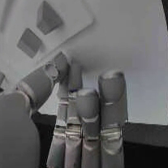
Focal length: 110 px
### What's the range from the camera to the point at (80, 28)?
Depth: 9.3 centimetres.

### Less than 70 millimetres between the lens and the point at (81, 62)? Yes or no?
no

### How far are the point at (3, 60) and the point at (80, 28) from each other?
Roughly 16.6 centimetres in a straight line.

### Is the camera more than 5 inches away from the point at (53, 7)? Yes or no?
no

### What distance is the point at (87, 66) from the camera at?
Depth: 13.6 centimetres.

